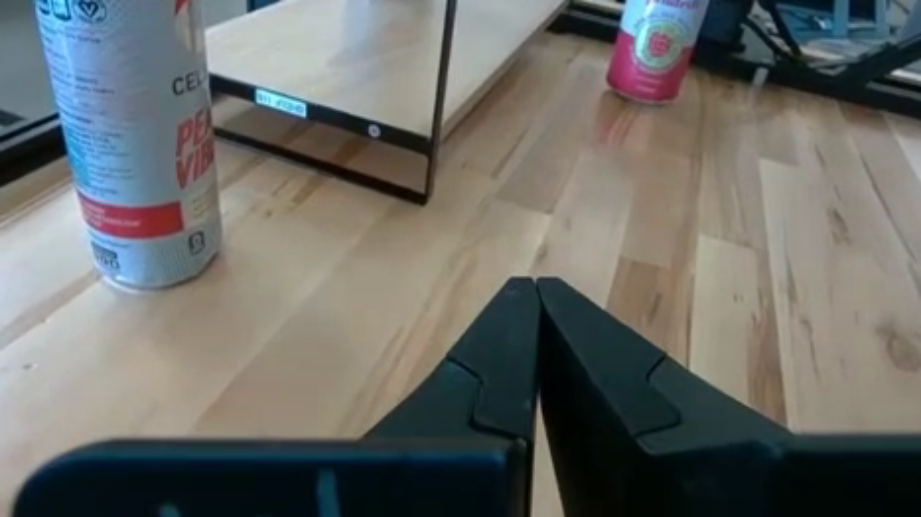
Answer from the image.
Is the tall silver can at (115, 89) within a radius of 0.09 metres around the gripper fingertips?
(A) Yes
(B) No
B
